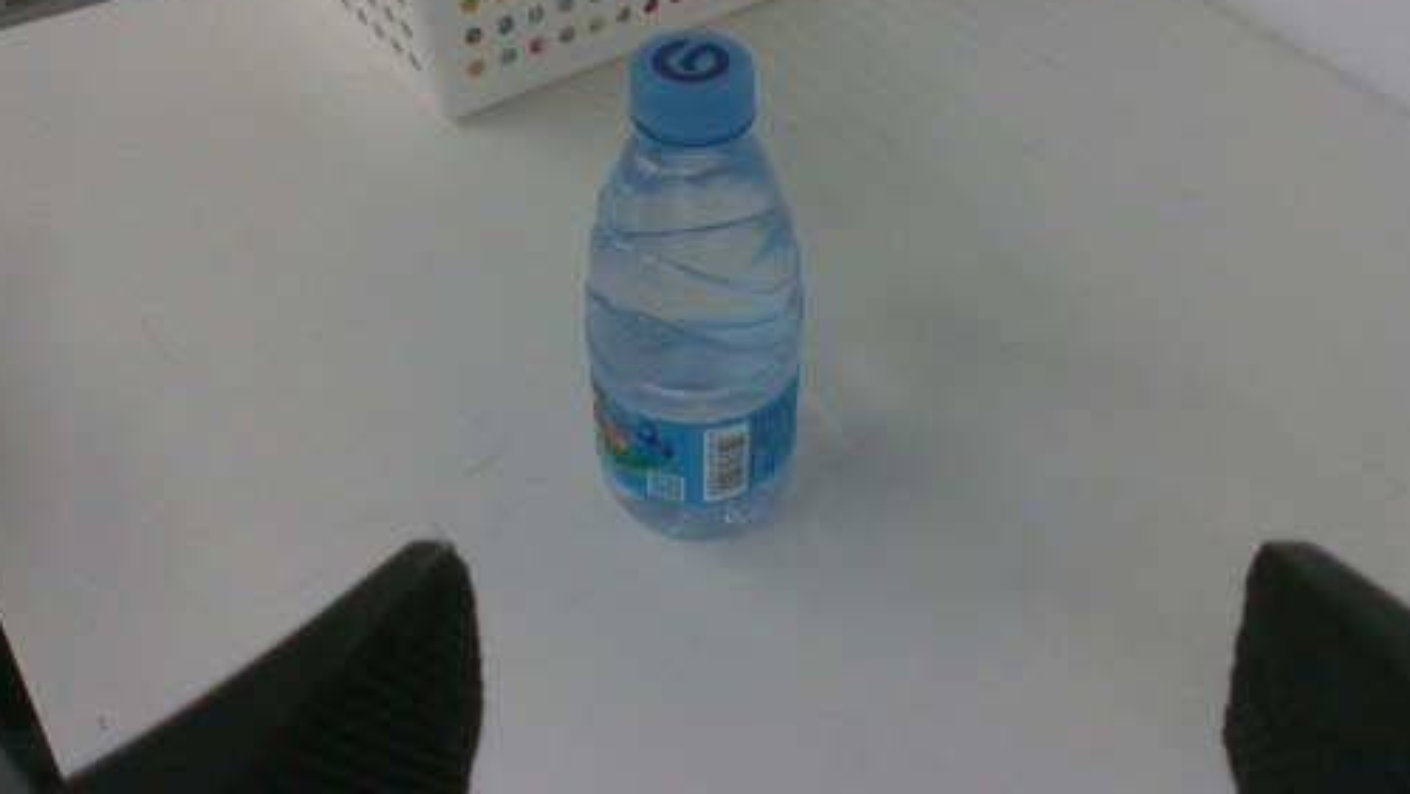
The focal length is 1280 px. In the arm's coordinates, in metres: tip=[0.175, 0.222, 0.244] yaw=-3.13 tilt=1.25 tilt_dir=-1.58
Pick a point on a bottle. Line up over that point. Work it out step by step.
Bottle: pixel (693, 300)
Where the gripper would land: below the picture
Offset right in the picture ≈ -0.028 m
Offset up in the picture ≈ 0.184 m
Picture right, in the arm's axes = (cos(yaw), sin(yaw)) = (cos(-3.13), sin(-3.13)) = (-1.000, -0.012)
Picture up, in the arm's axes = (-sin(yaw), cos(yaw)) = (0.012, -1.000)
Move = offset right × picture right + offset up × picture up = -0.028 × (-1.000, -0.012) + 0.184 × (0.012, -1.000) = (0.030, -0.184) m
Goal = tip + move = (0.175, 0.222) + (0.030, -0.184) = (0.205, 0.038) m
Length of the move = √(0.030² + (-0.184)²) = 0.186 m
Already lined up (within 0.02 m)? 0.186 ≥ 0.02, so no
